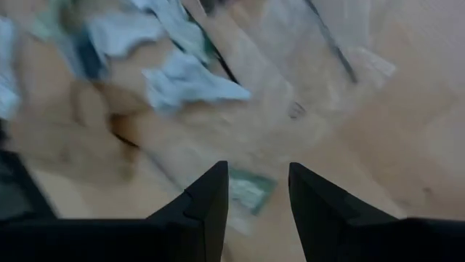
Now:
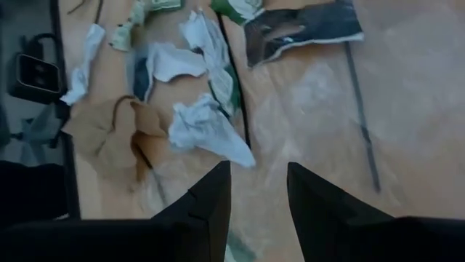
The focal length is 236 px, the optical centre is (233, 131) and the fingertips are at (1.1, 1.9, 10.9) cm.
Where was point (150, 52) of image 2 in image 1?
[91, 29]
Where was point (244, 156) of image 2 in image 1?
[236, 92]
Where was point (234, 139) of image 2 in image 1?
[220, 82]
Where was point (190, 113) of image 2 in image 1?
[164, 75]
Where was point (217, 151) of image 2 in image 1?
[209, 96]
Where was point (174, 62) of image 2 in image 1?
[125, 32]
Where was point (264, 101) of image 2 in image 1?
[235, 41]
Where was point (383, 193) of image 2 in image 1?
[361, 83]
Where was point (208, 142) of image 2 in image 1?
[195, 93]
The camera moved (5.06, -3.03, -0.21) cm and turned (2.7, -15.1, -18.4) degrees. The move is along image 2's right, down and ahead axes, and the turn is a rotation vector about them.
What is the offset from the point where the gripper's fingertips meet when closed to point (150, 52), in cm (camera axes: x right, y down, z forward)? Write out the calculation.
Match in image 1: (91, 29)
Lens distortion: small
Corrected for the turn = (91, 29) rotated by (-2.7, 15.1, 18.4) degrees = (198, 25)
Parallax in x = 198 - 150 = 48 px
Pixels from centre = 198 - 233 = -35 px
Depth = (focal length · move right - pixels from centre · move ahead) / parallax = (236 · 5.06 - (-35) · (-0.21)) / 48 = (1194.16 - 7.35) / 48 = 1186.81 / 48 = 24.7 cm
Right of the camera ≈ -8.7 cm
Down from the camera ≈ -8.4 cm
Offset = (right, down, depth) - fingertips = (-8.7, -8.4, 24.7) - (1.1, 1.9, 10.9) = (-9.8, -10.3, 13.8) cm
Is that point where the fingertips would close? no
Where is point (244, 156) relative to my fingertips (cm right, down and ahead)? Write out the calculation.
Match in image 1: (236, 92)
Lens distortion: small
Corrected for the turn = (236, 92) rotated by (-2.7, 15.1, 18.4) degrees = (310, 115)
Parallax in x = 310 - 244 = 66 px
Pixels from centre = 310 - 233 = 77 px
Depth = (focal length · move right - pixels from centre · move ahead) / parallax = (236 · 5.06 - 77 · (-0.21)) / 66 = (1194.16 - (-16.17)) / 66 = 1210.33 / 66 = 18.3 cm
Right of the camera = (x - centre x) · depth / focal length = (244 - 233) · 18.3 / 236 = 0.9 cm
Down from the camera = (y - centre y) · depth / focal length = (156 - 131) · 18.3 / 236 = 1.9 cm
Offset = (right, down, depth) - fingertips = (0.9, 1.9, 18.3) - (1.1, 1.9, 10.9) = (-0.2, 0.0, 7.4) cm
Is that point where the fingertips would close? no
